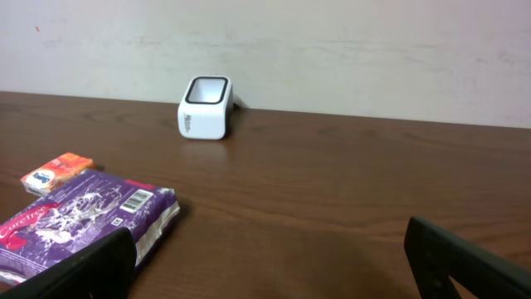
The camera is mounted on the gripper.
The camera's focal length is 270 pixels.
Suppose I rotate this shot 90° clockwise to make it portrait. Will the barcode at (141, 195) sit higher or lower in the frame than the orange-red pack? Lower
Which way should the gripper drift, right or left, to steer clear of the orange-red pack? Right
